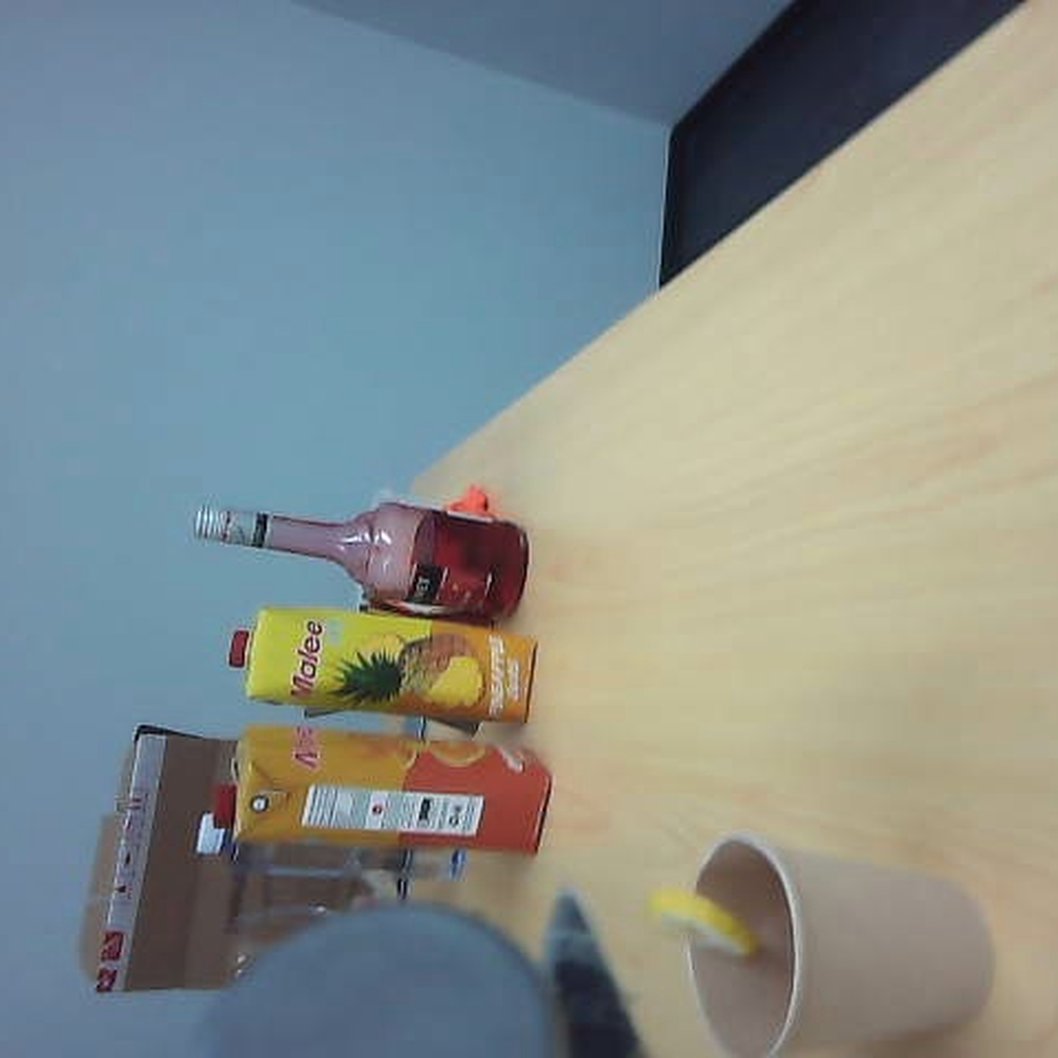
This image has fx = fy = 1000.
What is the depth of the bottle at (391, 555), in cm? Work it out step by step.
Actual size: about 28.3 cm
Endpoints: (197, 524), (523, 577)
Size in pixels = sqrt((523 - 197)^2 + (577 - 524)^2) = 330 px
Distance from the camera = focal length * actual size / size in pixels = 1000 * 28.3 / 330 = 85.8 cm
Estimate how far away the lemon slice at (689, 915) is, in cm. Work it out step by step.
Actual size: about 4.3 cm
Endpoints: (650, 895), (754, 948)
Size in pixels = sqrt((754 - 650)^2 + (948 - 895)^2) = 117 px
Distance from the camera = focal length * actual size / size in pixels = 1000 * 4.3 / 117 = 36.8 cm
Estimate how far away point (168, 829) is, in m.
1.033
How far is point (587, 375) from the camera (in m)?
0.851
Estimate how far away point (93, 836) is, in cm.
147.7
